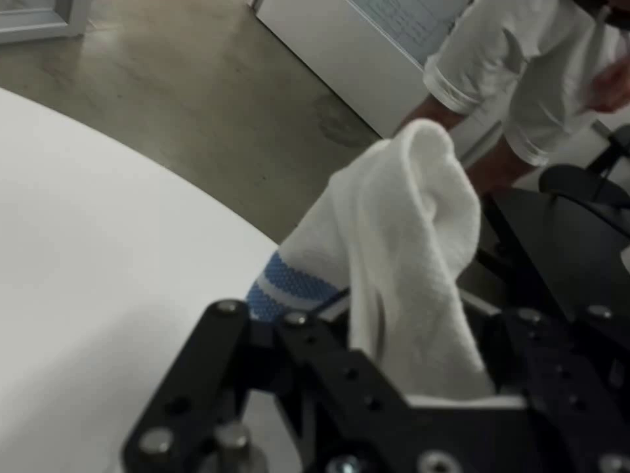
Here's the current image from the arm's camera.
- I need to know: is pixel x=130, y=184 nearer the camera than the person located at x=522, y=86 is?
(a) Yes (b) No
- a
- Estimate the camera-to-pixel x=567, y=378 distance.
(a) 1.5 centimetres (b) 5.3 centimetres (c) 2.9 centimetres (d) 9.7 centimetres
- d
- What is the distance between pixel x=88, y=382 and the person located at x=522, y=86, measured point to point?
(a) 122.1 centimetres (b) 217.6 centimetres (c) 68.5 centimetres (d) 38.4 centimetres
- a
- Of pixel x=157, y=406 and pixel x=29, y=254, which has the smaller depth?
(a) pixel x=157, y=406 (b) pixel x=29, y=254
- a
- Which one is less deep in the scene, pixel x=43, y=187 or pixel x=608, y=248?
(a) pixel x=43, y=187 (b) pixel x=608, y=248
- a
